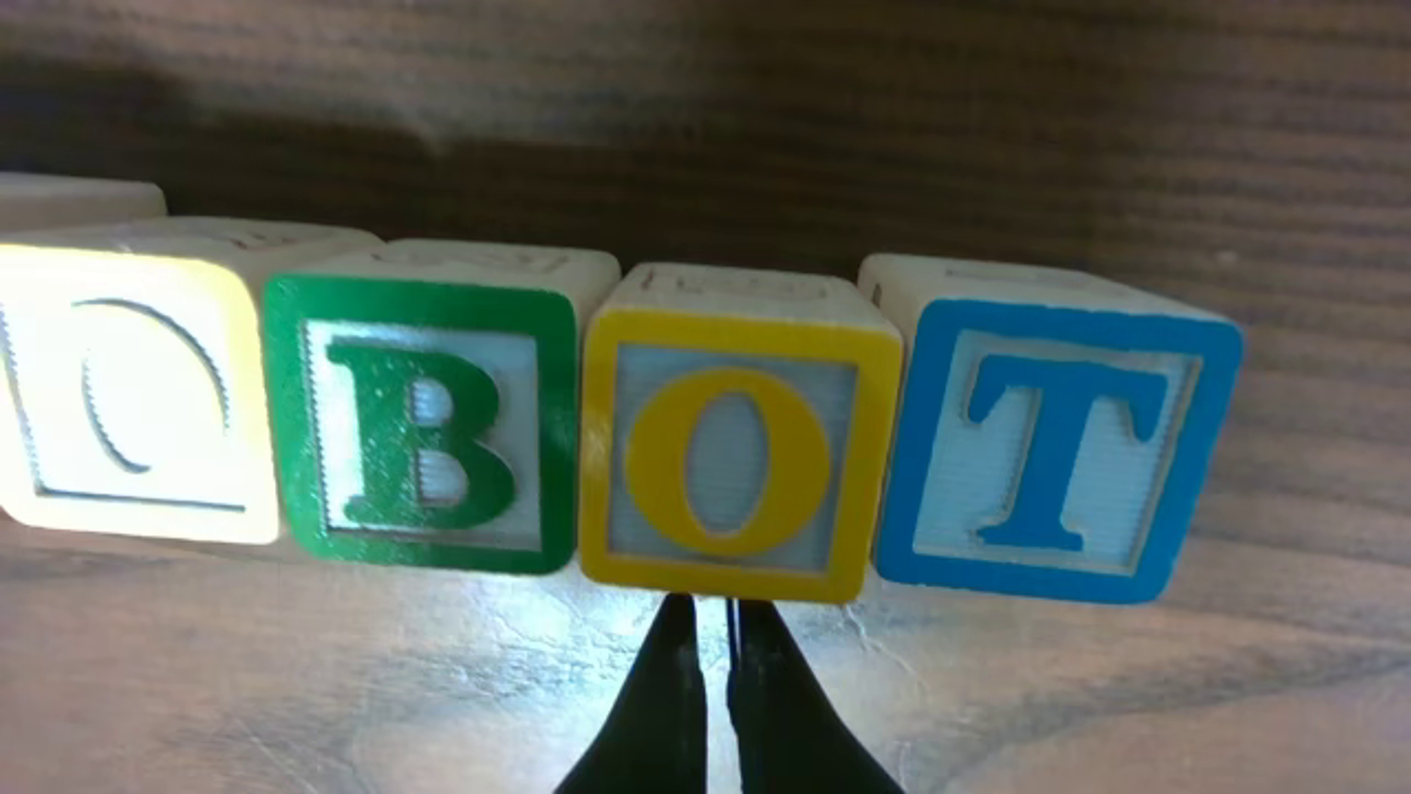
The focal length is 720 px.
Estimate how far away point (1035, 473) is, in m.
0.069
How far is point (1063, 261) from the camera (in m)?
0.092
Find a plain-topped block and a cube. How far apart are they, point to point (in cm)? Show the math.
Plain-topped block: pixel (424, 331), depth ≈ 6.5 cm
Cube: pixel (1070, 371), depth ≈ 6.5 cm
Gap in the image plane ≈ 5.9 cm
Depth gap = 6.5 - 6.5 = 0.0 cm
Distance = √(gap in the image plane² + depth gap²) = √(5.9² + 0.0²) = 5.9 cm
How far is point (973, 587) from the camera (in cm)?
7.3
